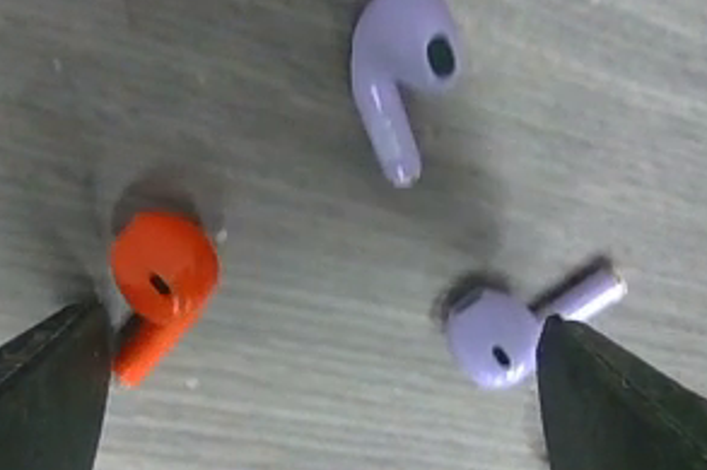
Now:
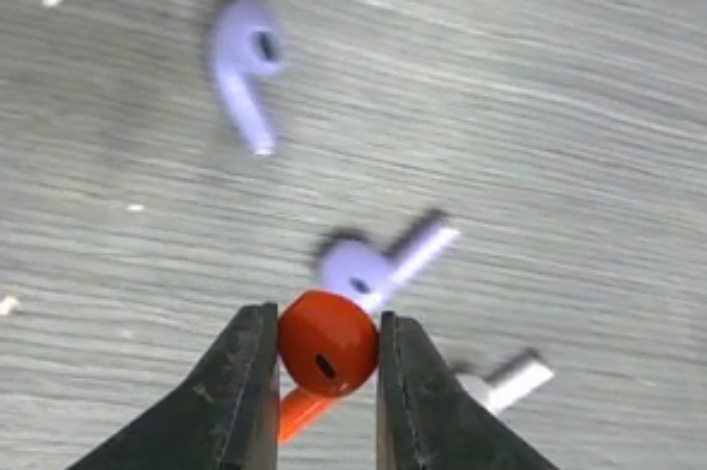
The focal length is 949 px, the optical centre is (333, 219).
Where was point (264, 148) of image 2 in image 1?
[401, 172]
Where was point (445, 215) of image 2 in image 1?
[611, 264]
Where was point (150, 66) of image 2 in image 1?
[264, 56]
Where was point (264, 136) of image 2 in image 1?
[404, 157]
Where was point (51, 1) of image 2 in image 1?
out of view
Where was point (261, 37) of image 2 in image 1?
[439, 43]
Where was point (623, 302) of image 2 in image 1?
out of view
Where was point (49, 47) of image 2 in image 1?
[126, 20]
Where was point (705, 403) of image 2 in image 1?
out of view
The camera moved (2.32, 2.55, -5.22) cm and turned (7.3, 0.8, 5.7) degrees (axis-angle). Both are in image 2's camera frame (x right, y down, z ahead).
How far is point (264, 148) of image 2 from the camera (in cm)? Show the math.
Match in image 1: (401, 172)
Lens distortion: small
Corrected for the turn = (401, 172) rotated by (-7.3, -0.8, -5.7) degrees = (389, 287)
Disparity in y = 287 - 148 = 139 px
Pixels from centre = 287 - 219 = 68 px
Depth = (focal length · move down - pixels from centre · move ahead) / disparity = (949 · 2.55 - 68 · (-5.22)) / 139 = (2419.95 - (-354.96)) / 139 = 2774.91 / 139 = 20.0 cm
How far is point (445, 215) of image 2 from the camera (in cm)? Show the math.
Match in image 1: (611, 264)
Lens distortion: small
Corrected for the turn = (611, 264) rotated by (-7.3, -0.8, -5.7) degrees = (609, 358)
Disparity in x = 609 - 445 = 164 px
Pixels from centre = 609 - 333 = 276 px
Depth = (focal length · move right - pixels from centre · move ahead) / disparity = (949 · 2.32 - 276 · (-5.22)) / 164 = (2201.68 - (-1440.72)) / 164 = 3642.4 / 164 = 22.2 cm
